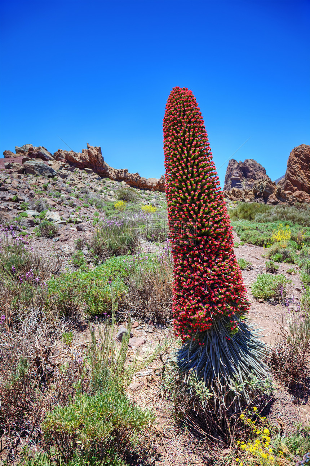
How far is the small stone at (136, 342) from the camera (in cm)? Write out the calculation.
Opposite edges: (128, 341), (145, 342)
Real size ≈ 29.4 cm
Apparent size = √((145 - 128)² + (342 - 341)²) = 17 px
Focal length ≈ 230 px
Depth = focal length × real size / apparent size = 230 × 29.4 / 17 = 397.8 cm
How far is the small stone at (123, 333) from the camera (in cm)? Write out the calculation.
Opposite edges: (120, 328), (132, 337)
Real size ≈ 26.4 cm
Apparent size = √((132 - 120)² + (337 - 328)²) = 15 px
Depth = focal length × real size / apparent size = 230 × 26.4 / 15 = 404.8 cm
